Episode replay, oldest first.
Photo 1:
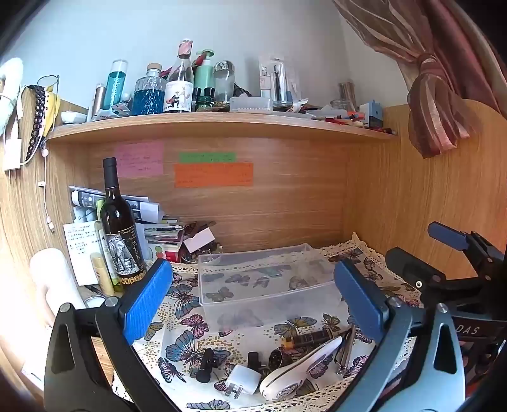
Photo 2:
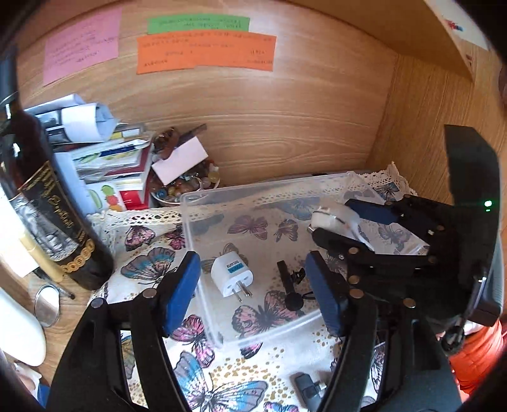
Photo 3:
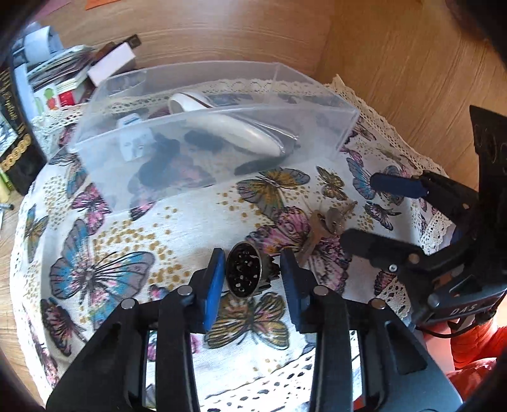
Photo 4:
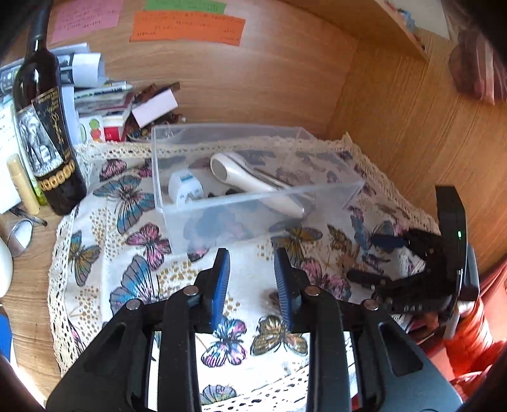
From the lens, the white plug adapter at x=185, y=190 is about 205 millimeters away.
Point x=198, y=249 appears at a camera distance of 187 millimeters.
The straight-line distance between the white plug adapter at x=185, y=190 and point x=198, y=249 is 66 millimeters.
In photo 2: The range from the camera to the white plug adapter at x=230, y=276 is 170 millimeters.
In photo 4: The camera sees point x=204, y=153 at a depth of 322 millimeters.
